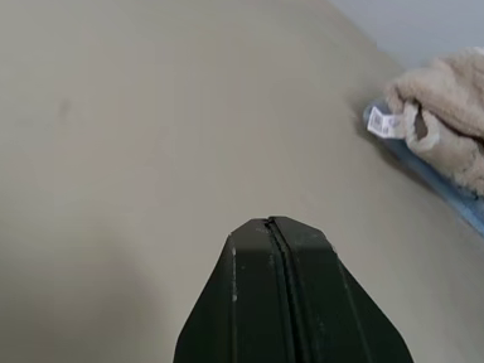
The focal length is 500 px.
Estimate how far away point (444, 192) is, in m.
0.396
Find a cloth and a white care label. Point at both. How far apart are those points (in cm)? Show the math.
Cloth: pixel (477, 122), depth ~ 35.1 cm
White care label: pixel (387, 126), depth ~ 37.4 cm
Gap in the image plane ~ 5.6 cm
Depth gap = 37.4 - 35.1 = 2.3 cm
Total distance = sqrt(gap in the image plane**2 + depth gap**2) = sqrt(5.6**2 + 2.3**2) = 6.1 cm
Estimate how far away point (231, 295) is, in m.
0.067
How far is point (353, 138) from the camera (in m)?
0.388
